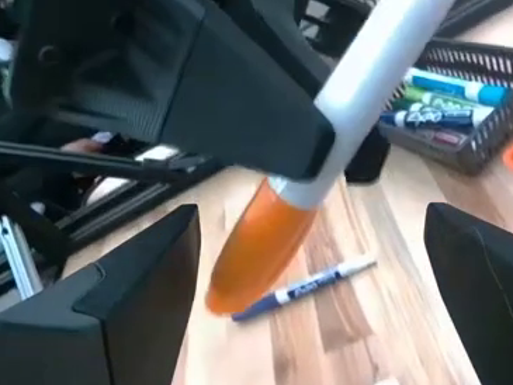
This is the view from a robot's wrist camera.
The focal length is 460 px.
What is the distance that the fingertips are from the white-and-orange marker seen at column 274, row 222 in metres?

0.022

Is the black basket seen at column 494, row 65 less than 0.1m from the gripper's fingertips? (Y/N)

N.

